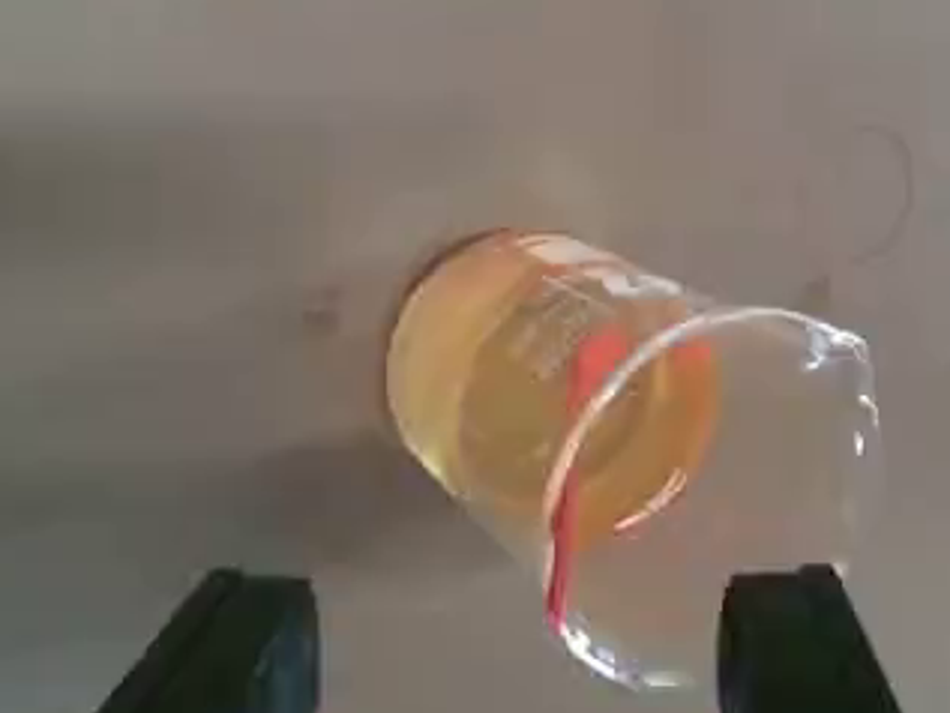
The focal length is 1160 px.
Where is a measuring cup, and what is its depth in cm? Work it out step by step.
Position in the image: (654, 438)
Opposite edges: (389, 394), (853, 544)
Size in the image = √((853 − 389)² + (544 − 394)²) = 488 px
Physical size ≈ 11.1 cm
Distance = focal length × physical size ÷ size in the image = 1160 × 11.1 ÷ 488 = 26.4 cm
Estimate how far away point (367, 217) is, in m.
0.274
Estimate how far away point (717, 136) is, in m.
0.317
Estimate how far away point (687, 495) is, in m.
0.271
